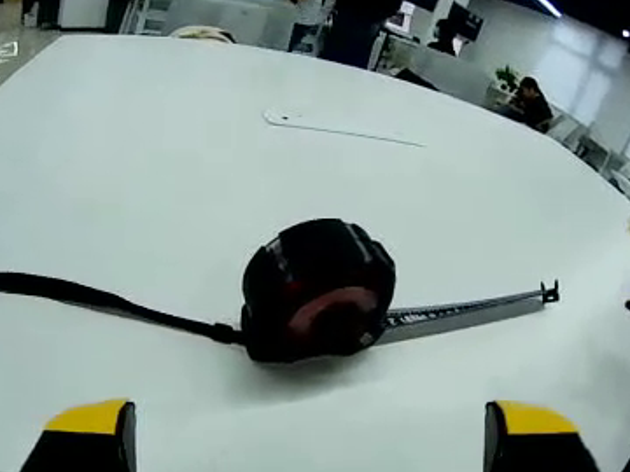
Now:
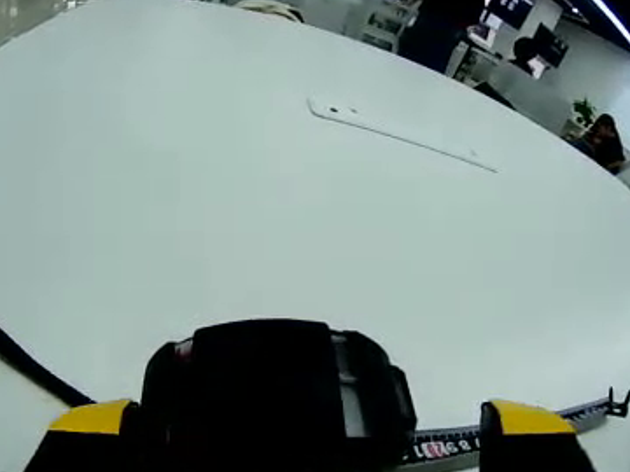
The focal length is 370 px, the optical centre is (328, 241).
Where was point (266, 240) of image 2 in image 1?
[270, 217]
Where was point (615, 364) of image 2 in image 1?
[550, 275]
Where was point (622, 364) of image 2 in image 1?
[557, 276]
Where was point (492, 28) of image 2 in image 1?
[407, 14]
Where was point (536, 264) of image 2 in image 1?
[468, 211]
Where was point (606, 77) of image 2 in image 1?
[525, 42]
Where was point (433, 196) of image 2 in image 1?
[377, 173]
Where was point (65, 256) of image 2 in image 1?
[134, 247]
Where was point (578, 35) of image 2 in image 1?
[492, 6]
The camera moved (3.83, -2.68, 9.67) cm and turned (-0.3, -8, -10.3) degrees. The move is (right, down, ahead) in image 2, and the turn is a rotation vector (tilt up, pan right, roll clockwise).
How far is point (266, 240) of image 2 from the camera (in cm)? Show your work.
Match in image 1: (270, 217)
Lens distortion: small
Without the rotation = (270, 217) rotated by (0.3, 8, 10.3) degrees = (327, 210)
Parallax in x = 327 − 266 = 61 px
Pixels from centre = 327 − 328 = -1 px
Depth = (focal length × move right − pixels from centre × move ahead) ÷ parallax = (370 × 3.83 − (-1) × 9.67) ÷ 61 = (1417.1 − (-9.67)) ÷ 61 = 1426.77 ÷ 61 = 23.4 cm
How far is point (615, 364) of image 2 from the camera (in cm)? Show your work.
Match in image 1: (550, 275)
Lens distortion: too large to triangulate
Depth ≈ 27.7 cm
